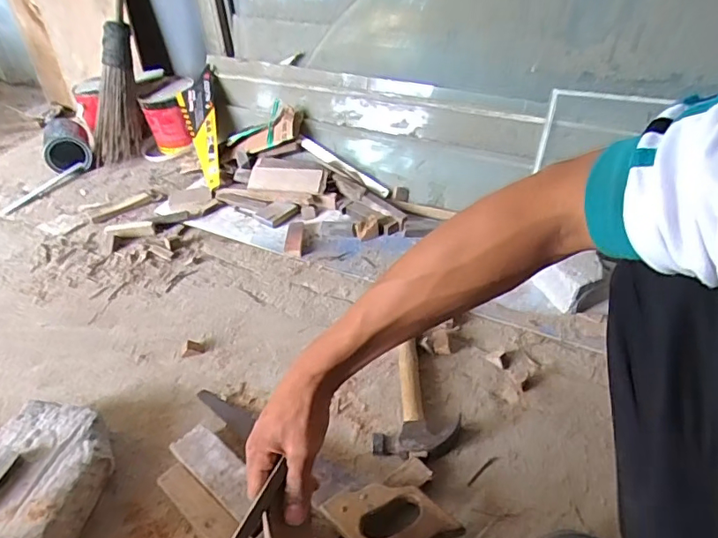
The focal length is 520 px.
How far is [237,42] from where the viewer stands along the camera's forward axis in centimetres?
132.9

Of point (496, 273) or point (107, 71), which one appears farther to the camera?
point (107, 71)

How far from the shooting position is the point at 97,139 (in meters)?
1.381

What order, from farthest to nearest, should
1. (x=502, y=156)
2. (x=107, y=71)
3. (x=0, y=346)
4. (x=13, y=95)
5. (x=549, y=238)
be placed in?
(x=13, y=95)
(x=107, y=71)
(x=502, y=156)
(x=0, y=346)
(x=549, y=238)

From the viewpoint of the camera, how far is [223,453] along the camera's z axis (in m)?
0.688

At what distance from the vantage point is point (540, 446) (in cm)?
70.5

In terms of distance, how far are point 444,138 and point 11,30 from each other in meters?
1.717

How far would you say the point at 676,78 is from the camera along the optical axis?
0.938 m

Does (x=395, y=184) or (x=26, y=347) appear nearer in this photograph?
(x=26, y=347)

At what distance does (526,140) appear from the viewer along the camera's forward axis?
3.447 feet

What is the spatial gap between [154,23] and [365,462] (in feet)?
4.344

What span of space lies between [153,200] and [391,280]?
0.971 m

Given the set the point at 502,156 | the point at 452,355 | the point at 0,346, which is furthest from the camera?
the point at 502,156

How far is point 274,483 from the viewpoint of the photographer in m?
0.434

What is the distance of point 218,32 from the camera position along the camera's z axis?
1.314 m

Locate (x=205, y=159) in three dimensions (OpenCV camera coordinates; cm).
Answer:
(-36.6, -26.2, 123.4)

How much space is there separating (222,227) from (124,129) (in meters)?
0.459

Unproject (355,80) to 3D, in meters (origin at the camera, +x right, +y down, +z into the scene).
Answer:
(-0.007, -0.424, 1.164)

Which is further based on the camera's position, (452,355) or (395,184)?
(395,184)

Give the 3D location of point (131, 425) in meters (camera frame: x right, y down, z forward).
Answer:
(-0.338, 0.233, 0.769)

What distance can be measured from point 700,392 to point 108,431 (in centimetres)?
74.7

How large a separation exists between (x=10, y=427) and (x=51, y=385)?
137 millimetres

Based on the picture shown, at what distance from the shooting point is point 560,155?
104.1 cm
